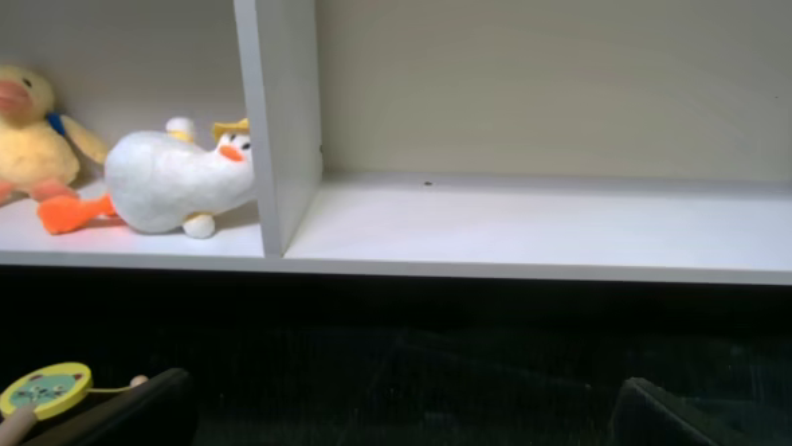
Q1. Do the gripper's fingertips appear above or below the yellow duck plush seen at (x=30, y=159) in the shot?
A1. below

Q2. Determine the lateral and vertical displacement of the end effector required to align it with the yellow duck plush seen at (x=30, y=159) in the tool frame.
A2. left by 12.8 inches; down by 1.4 inches

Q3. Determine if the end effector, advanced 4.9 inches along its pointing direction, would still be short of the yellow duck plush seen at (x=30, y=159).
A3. yes

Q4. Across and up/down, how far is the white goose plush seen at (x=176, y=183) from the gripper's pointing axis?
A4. left by 6.7 inches; down by 1.5 inches

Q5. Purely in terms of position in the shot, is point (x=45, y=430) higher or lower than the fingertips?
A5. lower

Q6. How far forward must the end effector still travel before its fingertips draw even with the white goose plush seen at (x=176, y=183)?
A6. 8.9 inches

